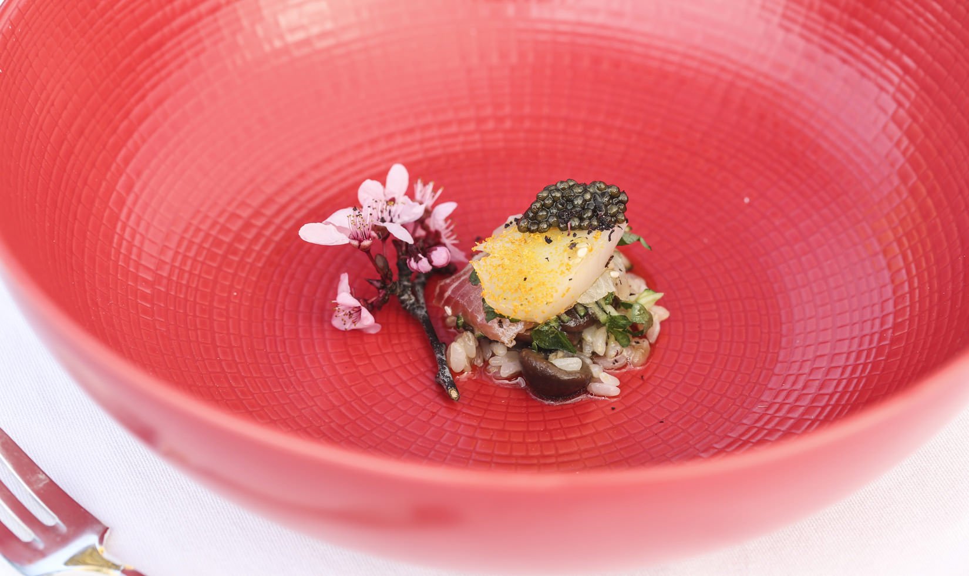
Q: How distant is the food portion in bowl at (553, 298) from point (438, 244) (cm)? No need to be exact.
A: About 5 centimetres.
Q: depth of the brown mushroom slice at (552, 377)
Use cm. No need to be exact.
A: About 34 centimetres.
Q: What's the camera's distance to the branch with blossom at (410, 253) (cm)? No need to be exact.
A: About 36 centimetres.
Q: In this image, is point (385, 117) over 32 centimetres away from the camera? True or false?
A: True.
